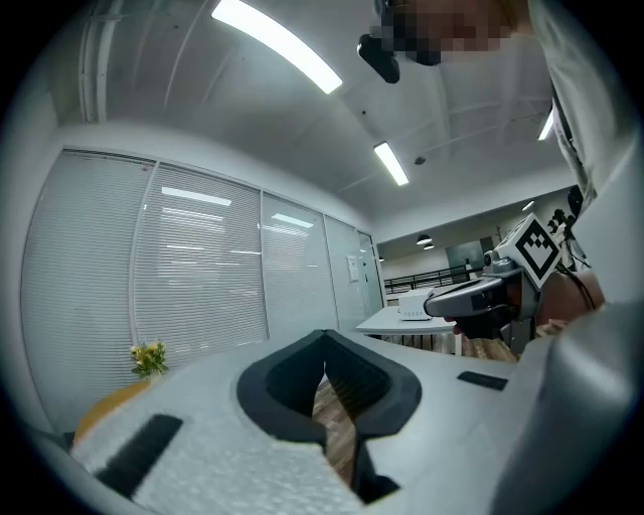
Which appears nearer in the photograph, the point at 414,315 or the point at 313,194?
the point at 414,315

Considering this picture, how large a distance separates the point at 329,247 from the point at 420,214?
2.646 metres

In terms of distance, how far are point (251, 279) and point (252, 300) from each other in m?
0.192

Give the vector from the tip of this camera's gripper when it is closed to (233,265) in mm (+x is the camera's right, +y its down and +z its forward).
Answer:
(-772, 10, 1101)

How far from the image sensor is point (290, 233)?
1.772 meters

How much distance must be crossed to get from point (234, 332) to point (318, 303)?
3.408 feet

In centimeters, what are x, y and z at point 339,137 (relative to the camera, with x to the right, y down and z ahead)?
(28.9, -199.5, 211.7)

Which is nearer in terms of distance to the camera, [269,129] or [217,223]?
[217,223]

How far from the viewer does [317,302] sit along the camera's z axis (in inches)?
73.29

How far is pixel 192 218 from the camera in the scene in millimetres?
996

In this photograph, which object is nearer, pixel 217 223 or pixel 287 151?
pixel 217 223

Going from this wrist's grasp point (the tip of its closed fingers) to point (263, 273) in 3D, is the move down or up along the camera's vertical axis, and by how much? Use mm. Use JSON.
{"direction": "down", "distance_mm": 95}

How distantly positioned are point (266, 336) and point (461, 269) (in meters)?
8.647

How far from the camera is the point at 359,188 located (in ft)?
11.329

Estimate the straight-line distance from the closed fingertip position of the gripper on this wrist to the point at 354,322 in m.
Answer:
2.547

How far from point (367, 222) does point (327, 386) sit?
3.541 metres

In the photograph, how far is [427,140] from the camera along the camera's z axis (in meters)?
2.204

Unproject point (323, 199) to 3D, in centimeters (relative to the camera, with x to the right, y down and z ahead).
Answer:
(2.3, -98.1, 246.2)

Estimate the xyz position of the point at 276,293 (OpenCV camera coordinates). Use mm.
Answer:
(-460, 356, 1468)

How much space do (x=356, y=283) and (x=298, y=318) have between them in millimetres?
1417

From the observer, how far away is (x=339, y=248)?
2498mm

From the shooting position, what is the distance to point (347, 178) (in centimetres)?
326.9

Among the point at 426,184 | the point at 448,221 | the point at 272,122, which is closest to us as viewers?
the point at 272,122

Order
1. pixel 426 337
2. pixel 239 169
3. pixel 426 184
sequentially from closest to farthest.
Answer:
pixel 239 169 → pixel 426 337 → pixel 426 184

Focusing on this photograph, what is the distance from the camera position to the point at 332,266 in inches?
88.77

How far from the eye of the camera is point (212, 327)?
0.964m

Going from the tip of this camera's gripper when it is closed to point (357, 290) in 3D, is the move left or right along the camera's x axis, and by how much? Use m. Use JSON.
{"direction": "right", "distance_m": 0.633}
